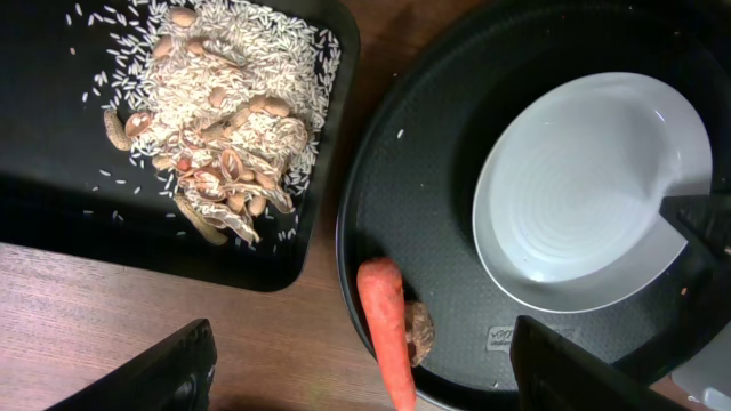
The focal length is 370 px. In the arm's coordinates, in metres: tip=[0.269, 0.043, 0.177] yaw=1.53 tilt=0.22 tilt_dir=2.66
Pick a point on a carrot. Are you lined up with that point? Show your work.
Carrot: pixel (386, 331)
Spot straight below the gripper: (342, 192)
Offset right in the picture ≈ 0.030 m
Offset up in the picture ≈ -0.100 m
Picture right, in the arm's axes = (cos(yaw), sin(yaw)) = (cos(1.53), sin(1.53)) = (0.041, 0.999)
Picture up, in the arm's axes = (-sin(yaw), cos(yaw)) = (-0.999, 0.041)
Move = offset right * picture right + offset up * picture up = 0.030 * (0.041, 0.999) + (-0.100) * (-0.999, 0.041) = (0.101, 0.026) m
Target = tip + move = (0.269, 0.043) + (0.101, 0.026) = (0.370, 0.069) m
Length of the move = sqrt(0.101^2 + 0.026^2) = 0.104 m
Lined up (within 0.02 m)? 0.104 >= 0.02, so no
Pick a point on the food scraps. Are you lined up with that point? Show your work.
Food scraps: pixel (217, 126)
Spot straight below the gripper: (342, 192)
Offset right in the picture ≈ -0.080 m
Offset up in the picture ≈ 0.045 m
Picture right, in the arm's axes = (cos(yaw), sin(yaw)) = (cos(1.53), sin(1.53)) = (0.041, 0.999)
Picture up, in the arm's axes = (-sin(yaw), cos(yaw)) = (-0.999, 0.041)
Move = offset right * picture right + offset up * picture up = -0.080 * (0.041, 0.999) + 0.045 * (-0.999, 0.041) = (-0.048, -0.078) m
Target = tip + move = (0.269, 0.043) + (-0.048, -0.078) = (0.221, -0.035) m
Length of the move = sqrt((-0.048)^2 + (-0.078)^2) = 0.092 m
Lined up (within 0.02 m)? 0.092 >= 0.02, so no
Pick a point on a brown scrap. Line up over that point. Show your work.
Brown scrap: pixel (422, 332)
Spot straight below the gripper: (342, 192)
Offset right in the picture ≈ 0.059 m
Offset up in the picture ≈ -0.108 m
Picture right, in the arm's axes = (cos(yaw), sin(yaw)) = (cos(1.53), sin(1.53)) = (0.041, 0.999)
Picture up, in the arm's axes = (-sin(yaw), cos(yaw)) = (-0.999, 0.041)
Move = offset right * picture right + offset up * picture up = 0.059 * (0.041, 0.999) + (-0.108) * (-0.999, 0.041) = (0.110, 0.055) m
Target = tip + move = (0.269, 0.043) + (0.110, 0.055) = (0.379, 0.098) m
Length of the move = sqrt(0.110^2 + 0.055^2) = 0.123 m
Lined up before moving (within 0.02 m)? 0.123 >= 0.02, so no
